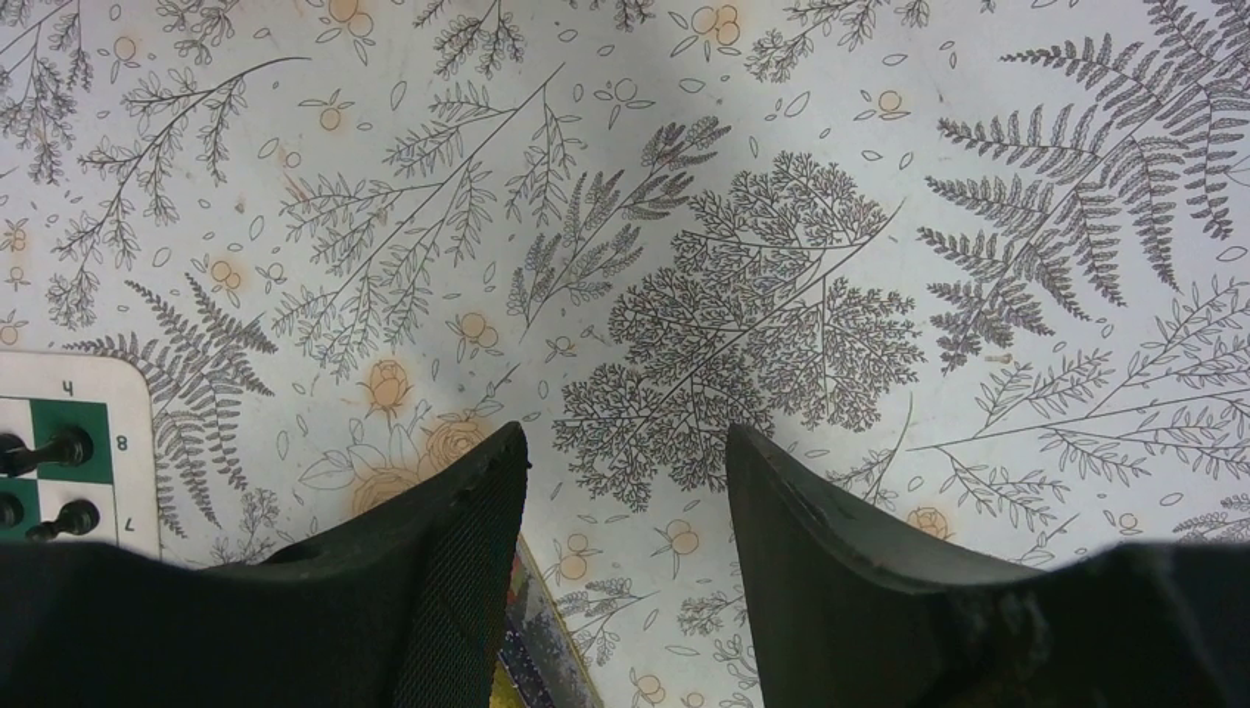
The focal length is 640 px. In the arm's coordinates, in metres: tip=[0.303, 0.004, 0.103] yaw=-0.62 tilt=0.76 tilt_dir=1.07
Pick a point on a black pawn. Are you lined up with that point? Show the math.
Black pawn: pixel (75, 522)
Spot straight below the gripper: (661, 376)
Error right in the picture ~ -0.257 m
Error up in the picture ~ -0.067 m
Picture right, in the arm's axes = (cos(yaw), sin(yaw)) = (cos(-0.62), sin(-0.62)) = (0.814, -0.581)
Picture up, in the arm's axes = (-sin(yaw), cos(yaw)) = (0.581, 0.814)
Move = error right * picture right + error up * picture up = -0.257 * (0.814, -0.581) + (-0.067) * (0.581, 0.814) = (-0.248, 0.095) m
Target = tip + move = (0.303, 0.004) + (-0.248, 0.095) = (0.055, 0.099) m
Length of the move = sqrt((-0.248)**2 + 0.095**2) = 0.266 m
Lined up (within 0.02 m)? 0.266 >= 0.02, so no
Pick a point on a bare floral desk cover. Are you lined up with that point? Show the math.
Bare floral desk cover: pixel (852, 224)
Spot straight below the gripper: (661, 376)
Error right in the picture ~ 0.071 m
Error up in the picture ~ 0.058 m
Picture right, in the arm's axes = (cos(yaw), sin(yaw)) = (cos(-0.62), sin(-0.62)) = (0.814, -0.581)
Picture up, in the arm's axes = (-sin(yaw), cos(yaw)) = (0.581, 0.814)
Move = error right * picture right + error up * picture up = 0.071 * (0.814, -0.581) + 0.058 * (0.581, 0.814) = (0.091, 0.006) m
Target = tip + move = (0.303, 0.004) + (0.091, 0.006) = (0.394, 0.010) m
Length of the move = sqrt(0.091**2 + 0.006**2) = 0.091 m
Lined up (within 0.02 m)? 0.091 >= 0.02, so no
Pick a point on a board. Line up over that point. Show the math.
Board: pixel (62, 390)
Spot straight below the gripper: (661, 376)
Error right in the picture ~ -0.262 m
Error up in the picture ~ -0.008 m
Picture right, in the arm's axes = (cos(yaw), sin(yaw)) = (cos(-0.62), sin(-0.62)) = (0.814, -0.581)
Picture up, in the arm's axes = (-sin(yaw), cos(yaw)) = (0.581, 0.814)
Move = error right * picture right + error up * picture up = -0.262 * (0.814, -0.581) + (-0.008) * (0.581, 0.814) = (-0.218, 0.146) m
Target = tip + move = (0.303, 0.004) + (-0.218, 0.146) = (0.085, 0.150) m
Length of the move = sqrt((-0.218)**2 + 0.146**2) = 0.262 m
Lined up before moving (within 0.02 m)? 0.262 >= 0.02, so no
